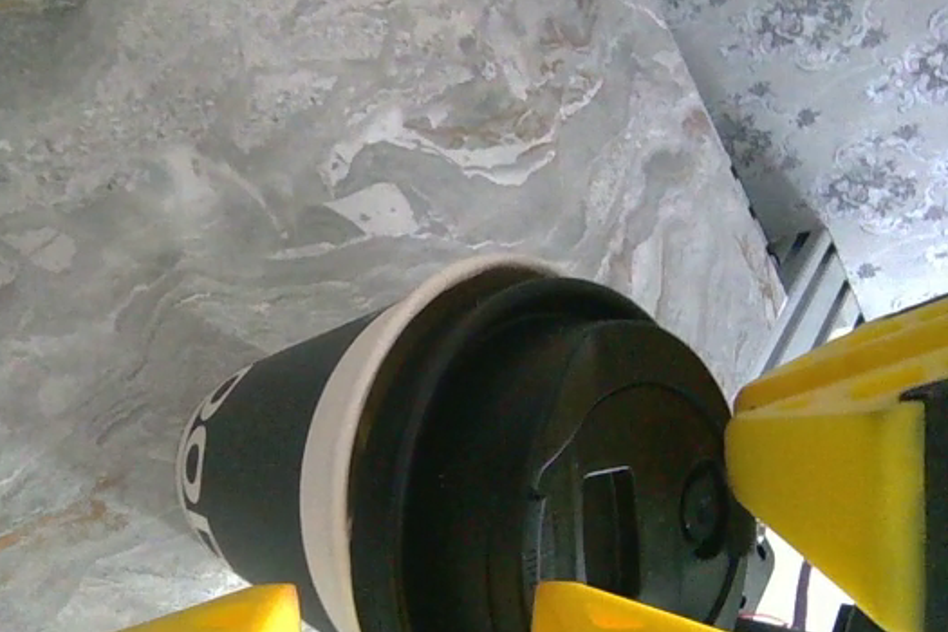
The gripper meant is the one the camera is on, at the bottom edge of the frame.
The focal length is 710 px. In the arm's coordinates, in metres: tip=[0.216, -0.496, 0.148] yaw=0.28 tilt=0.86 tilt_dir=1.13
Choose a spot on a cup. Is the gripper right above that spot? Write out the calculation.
Cup: pixel (360, 502)
Spot straight below the gripper: (360, 610)
Offset right in the image ≈ 0.001 m
Offset up in the image ≈ 0.015 m
Image right, in the arm's axes = (cos(yaw), sin(yaw)) = (cos(0.28), sin(0.28)) = (0.961, 0.276)
Image up, in the arm's axes = (-sin(yaw), cos(yaw)) = (-0.276, 0.961)
Move = offset right · image right + offset up · image up = 0.001 · (0.961, 0.276) + 0.015 · (-0.276, 0.961) = (-0.003, 0.015) m
Goal = tip + move = (0.216, -0.496) + (-0.003, 0.015) = (0.213, -0.481) m
Length of the move = √((-0.003)² + 0.015²) = 0.015 m
Lined up (within 0.02 m)? 0.015 < 0.02, so yes
